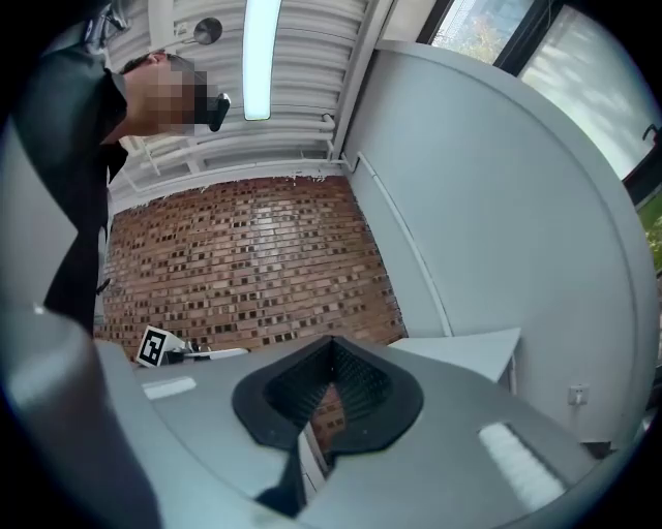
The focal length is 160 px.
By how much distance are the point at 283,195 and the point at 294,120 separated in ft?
2.376

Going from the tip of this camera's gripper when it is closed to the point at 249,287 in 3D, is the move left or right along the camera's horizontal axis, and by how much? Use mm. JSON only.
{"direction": "left", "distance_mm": 572}

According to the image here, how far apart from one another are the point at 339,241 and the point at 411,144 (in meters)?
0.867

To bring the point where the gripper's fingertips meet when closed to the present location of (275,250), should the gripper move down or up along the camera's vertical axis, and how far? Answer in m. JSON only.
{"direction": "up", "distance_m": 0.130}

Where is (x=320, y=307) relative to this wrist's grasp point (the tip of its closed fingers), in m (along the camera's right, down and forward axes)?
(-0.092, 0.267, 0.934)

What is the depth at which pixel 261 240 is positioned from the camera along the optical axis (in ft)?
3.716

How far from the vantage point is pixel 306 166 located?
1583 millimetres

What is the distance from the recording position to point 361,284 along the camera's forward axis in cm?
117.4

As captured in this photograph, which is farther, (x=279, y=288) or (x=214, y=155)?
(x=214, y=155)

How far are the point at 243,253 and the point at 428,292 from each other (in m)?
1.293

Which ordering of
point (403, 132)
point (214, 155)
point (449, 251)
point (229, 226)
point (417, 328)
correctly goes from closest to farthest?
1. point (449, 251)
2. point (403, 132)
3. point (417, 328)
4. point (229, 226)
5. point (214, 155)

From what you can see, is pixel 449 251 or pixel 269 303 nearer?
pixel 449 251

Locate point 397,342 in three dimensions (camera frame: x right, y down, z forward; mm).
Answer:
(456, 592, 1009)

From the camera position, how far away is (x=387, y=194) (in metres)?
1.069

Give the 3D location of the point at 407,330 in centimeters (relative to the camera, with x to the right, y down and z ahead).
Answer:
(56.3, 54.1, 109.3)

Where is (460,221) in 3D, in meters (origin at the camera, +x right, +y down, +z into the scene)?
(0.603, -0.188, 0.617)

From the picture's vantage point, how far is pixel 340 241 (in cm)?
128.4

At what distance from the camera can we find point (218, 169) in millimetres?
1161

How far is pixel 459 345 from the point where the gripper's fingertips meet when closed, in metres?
0.827

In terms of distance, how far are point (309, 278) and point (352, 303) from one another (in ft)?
1.163

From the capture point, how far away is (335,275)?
1.156m

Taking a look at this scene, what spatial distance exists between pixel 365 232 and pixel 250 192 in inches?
44.56

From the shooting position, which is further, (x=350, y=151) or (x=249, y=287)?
(x=350, y=151)

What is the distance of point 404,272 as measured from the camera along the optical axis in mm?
1056

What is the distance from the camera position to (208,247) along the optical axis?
3.310ft

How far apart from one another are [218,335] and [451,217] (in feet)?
4.956

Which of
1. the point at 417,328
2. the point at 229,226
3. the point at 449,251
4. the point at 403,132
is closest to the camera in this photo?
the point at 449,251
